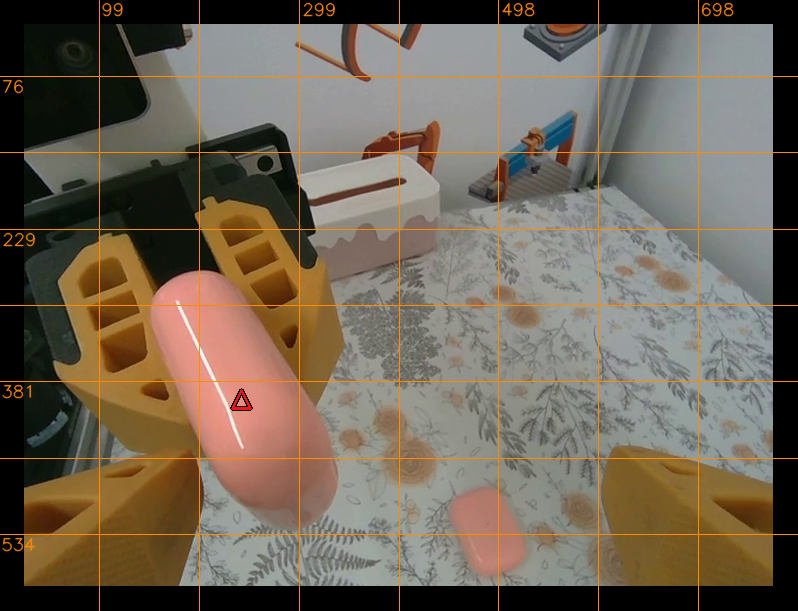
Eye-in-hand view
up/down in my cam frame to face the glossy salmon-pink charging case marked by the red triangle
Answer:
up
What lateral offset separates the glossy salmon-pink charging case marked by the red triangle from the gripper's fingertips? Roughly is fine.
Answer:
3cm left
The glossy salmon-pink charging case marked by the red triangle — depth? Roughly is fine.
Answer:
8cm
